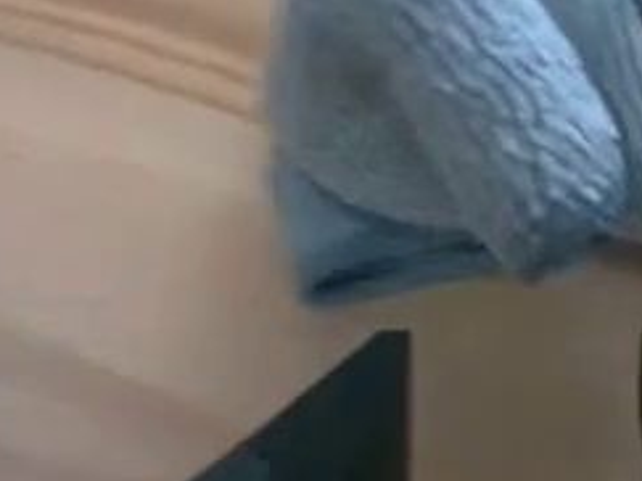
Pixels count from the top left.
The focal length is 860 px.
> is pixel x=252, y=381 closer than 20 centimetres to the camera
yes
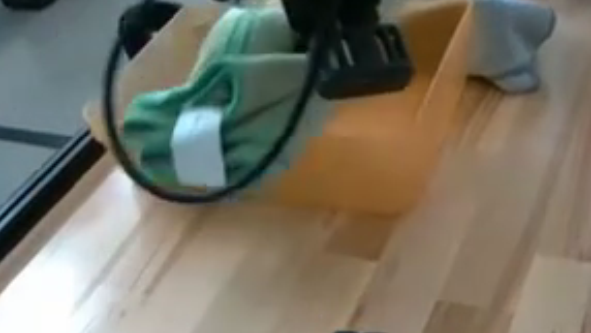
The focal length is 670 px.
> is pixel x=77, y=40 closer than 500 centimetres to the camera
yes
